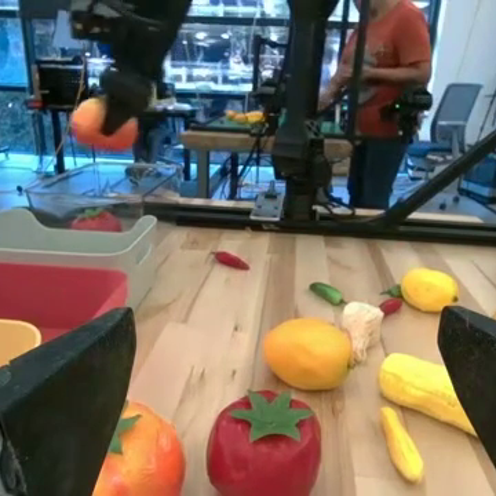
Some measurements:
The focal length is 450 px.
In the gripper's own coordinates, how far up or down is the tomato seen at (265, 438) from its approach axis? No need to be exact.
Down: 12 cm
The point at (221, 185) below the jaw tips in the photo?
No
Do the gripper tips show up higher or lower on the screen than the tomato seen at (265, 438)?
Higher
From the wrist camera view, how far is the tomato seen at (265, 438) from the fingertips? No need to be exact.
About 15 cm
